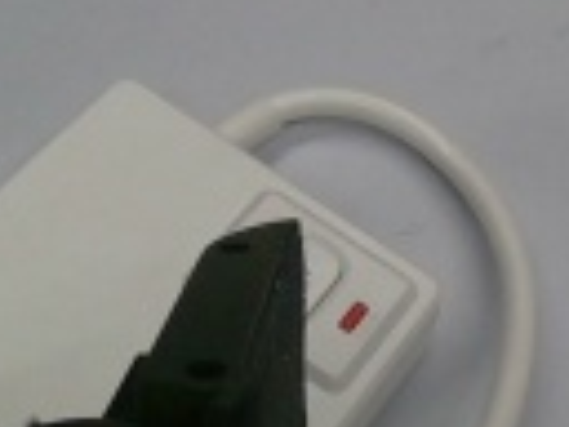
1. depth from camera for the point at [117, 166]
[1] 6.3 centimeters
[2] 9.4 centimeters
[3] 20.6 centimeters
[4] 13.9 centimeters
[3] 20.6 centimeters
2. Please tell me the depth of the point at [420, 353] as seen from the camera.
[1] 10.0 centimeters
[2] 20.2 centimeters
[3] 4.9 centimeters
[2] 20.2 centimeters
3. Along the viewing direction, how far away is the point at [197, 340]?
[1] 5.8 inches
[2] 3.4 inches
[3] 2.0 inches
[2] 3.4 inches
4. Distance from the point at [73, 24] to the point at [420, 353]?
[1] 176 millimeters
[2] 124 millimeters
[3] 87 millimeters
[2] 124 millimeters
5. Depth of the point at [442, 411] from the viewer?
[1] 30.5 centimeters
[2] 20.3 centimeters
[2] 20.3 centimeters
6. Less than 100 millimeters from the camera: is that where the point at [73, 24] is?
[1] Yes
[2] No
[2] No
